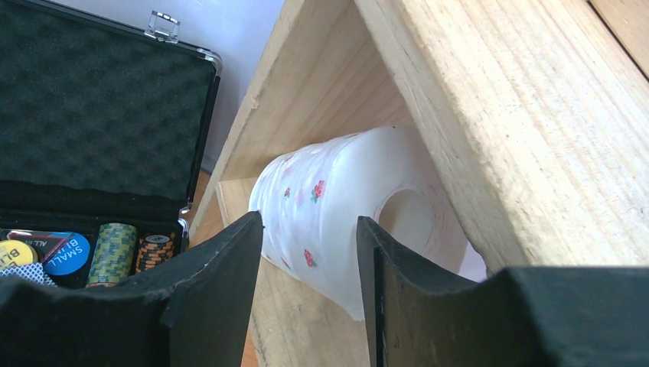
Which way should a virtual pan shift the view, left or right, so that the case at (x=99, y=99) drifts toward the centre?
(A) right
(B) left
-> (B)
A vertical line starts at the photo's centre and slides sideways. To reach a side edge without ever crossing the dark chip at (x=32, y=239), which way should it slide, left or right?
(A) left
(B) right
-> (B)
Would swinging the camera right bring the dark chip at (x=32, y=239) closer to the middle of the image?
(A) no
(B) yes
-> (A)
